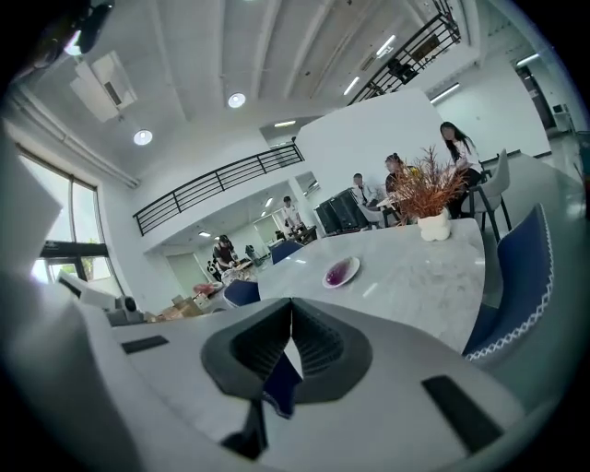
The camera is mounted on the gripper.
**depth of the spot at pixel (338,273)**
I'd estimate 43.1 centimetres.

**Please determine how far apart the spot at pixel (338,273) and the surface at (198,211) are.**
437.7 centimetres

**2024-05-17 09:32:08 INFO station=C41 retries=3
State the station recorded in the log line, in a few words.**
C41

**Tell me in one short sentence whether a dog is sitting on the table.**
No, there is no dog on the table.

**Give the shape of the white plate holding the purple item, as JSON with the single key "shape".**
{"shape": "round"}

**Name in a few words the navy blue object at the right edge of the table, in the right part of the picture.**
a blue chair

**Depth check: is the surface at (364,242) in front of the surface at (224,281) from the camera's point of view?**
yes

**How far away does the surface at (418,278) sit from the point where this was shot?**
25.3 centimetres or so.

